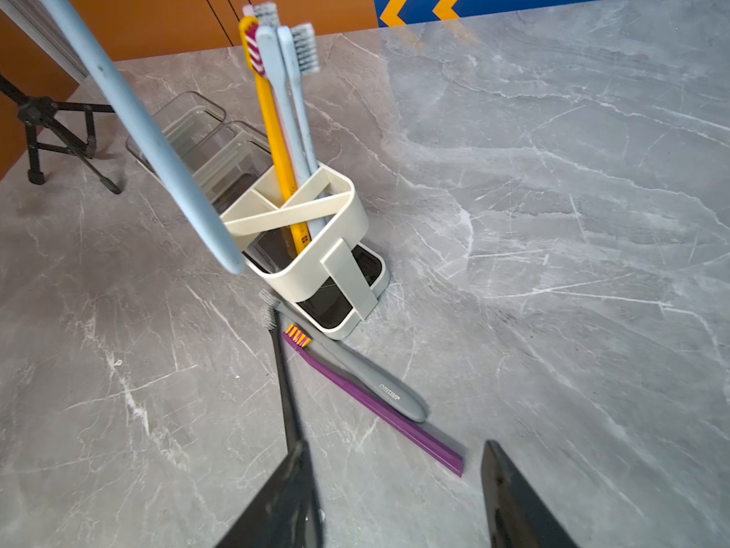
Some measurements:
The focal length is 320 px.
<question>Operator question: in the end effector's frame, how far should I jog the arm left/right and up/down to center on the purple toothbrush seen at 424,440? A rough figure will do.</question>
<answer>2cm right, then 11cm down</answer>
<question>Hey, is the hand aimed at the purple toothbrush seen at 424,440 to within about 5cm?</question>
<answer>No</answer>
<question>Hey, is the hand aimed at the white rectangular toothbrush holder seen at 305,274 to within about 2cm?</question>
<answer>No</answer>
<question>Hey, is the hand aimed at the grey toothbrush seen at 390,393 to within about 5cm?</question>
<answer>No</answer>
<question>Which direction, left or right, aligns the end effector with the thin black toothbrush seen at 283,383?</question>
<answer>Left</answer>
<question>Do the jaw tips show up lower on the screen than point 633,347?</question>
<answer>Yes</answer>
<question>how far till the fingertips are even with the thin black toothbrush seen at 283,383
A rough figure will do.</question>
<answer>14cm</answer>
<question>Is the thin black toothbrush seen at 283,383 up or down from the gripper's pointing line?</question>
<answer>Down</answer>
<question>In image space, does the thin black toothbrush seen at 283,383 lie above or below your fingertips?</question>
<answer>Above</answer>
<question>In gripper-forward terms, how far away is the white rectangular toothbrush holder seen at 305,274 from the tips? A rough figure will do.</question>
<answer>12cm</answer>
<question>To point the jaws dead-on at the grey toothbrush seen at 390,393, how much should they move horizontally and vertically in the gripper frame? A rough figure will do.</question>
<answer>1cm left, then 10cm down</answer>
